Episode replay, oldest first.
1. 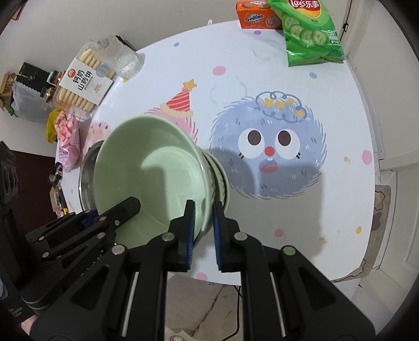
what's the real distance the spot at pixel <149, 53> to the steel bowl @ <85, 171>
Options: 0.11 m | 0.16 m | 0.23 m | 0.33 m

0.33 m

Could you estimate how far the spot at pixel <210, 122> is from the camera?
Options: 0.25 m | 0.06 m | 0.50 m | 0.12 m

0.25 m

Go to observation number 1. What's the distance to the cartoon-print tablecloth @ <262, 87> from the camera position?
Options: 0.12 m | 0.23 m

0.23 m

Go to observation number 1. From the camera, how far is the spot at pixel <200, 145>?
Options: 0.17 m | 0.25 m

0.25 m

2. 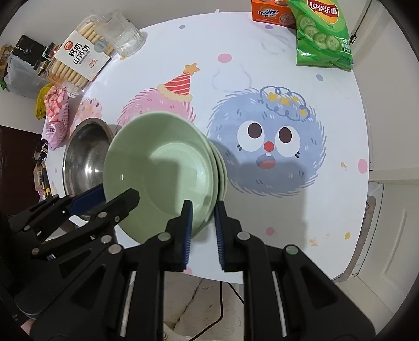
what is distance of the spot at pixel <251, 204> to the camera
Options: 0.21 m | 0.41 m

0.21 m

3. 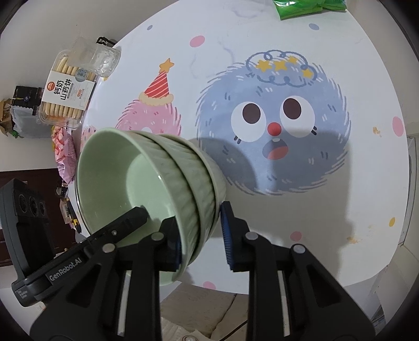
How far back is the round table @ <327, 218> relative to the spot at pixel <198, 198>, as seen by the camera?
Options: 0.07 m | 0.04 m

0.04 m

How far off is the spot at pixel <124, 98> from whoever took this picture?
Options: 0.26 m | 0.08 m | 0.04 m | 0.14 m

0.26 m

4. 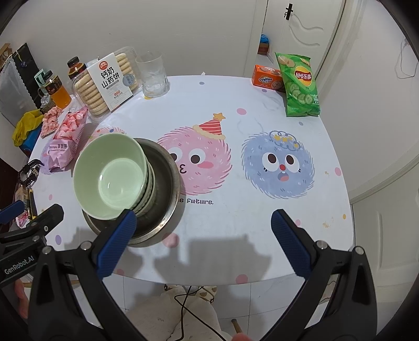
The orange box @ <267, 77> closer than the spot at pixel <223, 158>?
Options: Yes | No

No

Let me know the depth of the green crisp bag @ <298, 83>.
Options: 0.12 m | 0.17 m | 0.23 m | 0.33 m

0.33 m

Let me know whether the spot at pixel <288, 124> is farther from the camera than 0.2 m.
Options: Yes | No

Yes

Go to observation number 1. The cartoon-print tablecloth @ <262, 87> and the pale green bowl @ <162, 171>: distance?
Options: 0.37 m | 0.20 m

0.20 m

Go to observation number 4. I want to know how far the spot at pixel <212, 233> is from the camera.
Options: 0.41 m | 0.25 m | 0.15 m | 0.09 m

0.25 m

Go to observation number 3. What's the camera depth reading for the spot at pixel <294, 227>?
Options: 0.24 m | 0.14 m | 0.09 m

0.14 m

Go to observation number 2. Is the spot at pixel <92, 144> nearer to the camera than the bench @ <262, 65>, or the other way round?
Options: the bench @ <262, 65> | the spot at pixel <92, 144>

the bench @ <262, 65>

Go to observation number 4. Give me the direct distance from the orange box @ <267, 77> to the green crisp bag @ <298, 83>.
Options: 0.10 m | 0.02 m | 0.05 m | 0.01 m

0.10 m

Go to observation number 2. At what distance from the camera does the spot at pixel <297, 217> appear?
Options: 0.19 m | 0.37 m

0.19 m

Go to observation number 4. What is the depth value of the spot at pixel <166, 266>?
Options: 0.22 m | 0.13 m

0.22 m

